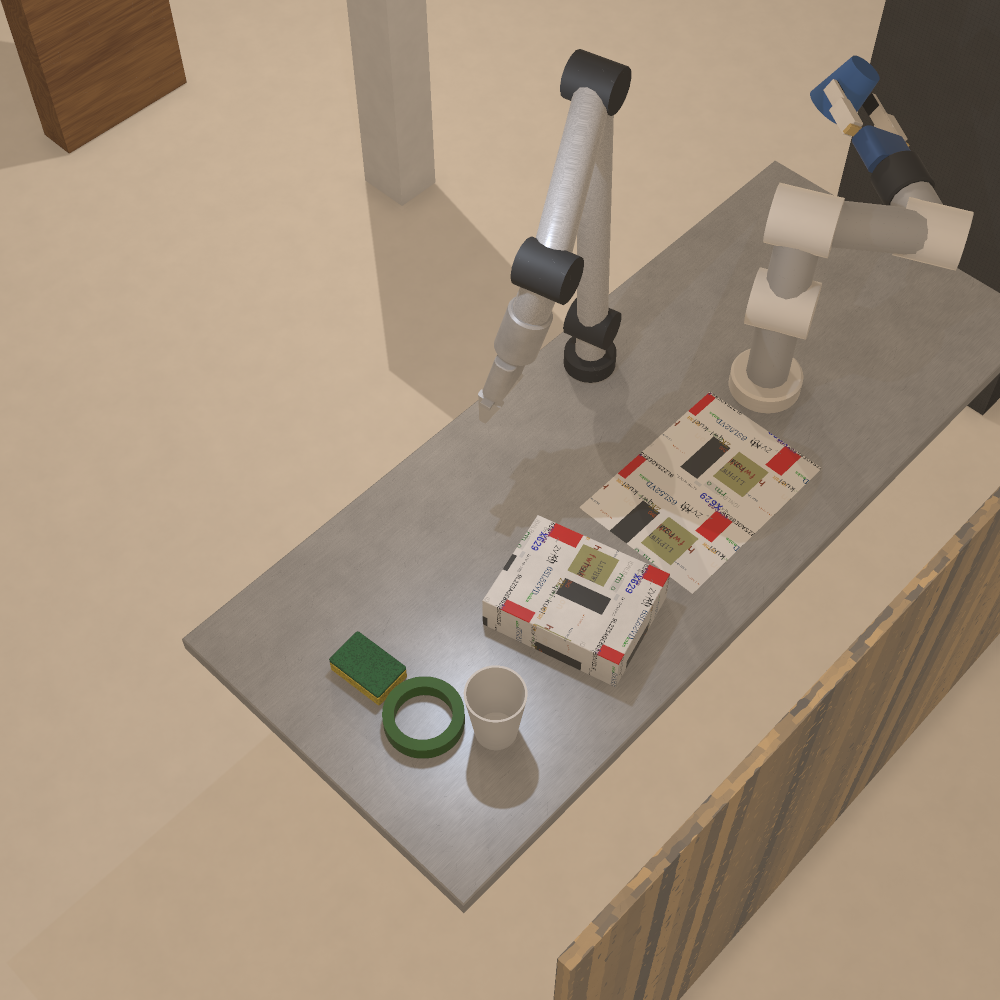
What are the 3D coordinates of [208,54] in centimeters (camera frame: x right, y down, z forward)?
(-75.5, -115.3, 379.4)

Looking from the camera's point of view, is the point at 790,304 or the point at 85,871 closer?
the point at 790,304

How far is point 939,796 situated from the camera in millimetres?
2603

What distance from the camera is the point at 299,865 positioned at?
2.533m

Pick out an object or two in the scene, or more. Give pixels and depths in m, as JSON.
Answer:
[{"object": "cup", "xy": [850, 82], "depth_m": 2.163}, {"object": "box", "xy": [575, 600], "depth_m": 1.939}]

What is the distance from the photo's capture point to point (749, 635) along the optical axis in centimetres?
279.4

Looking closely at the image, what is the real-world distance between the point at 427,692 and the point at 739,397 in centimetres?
66.9

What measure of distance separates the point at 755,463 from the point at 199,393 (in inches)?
56.47

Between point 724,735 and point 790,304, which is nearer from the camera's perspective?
point 790,304

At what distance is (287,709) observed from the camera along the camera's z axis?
1.918 metres

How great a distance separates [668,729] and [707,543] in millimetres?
712

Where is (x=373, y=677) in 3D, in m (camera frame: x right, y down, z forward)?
(-0.165, 0.232, 1.913)

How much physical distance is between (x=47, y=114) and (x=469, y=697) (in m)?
2.299

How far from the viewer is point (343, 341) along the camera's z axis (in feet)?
10.581

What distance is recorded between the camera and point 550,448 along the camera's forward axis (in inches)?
85.18

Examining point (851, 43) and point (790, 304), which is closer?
point (790, 304)

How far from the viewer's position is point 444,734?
1870 mm

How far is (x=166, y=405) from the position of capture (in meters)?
3.122
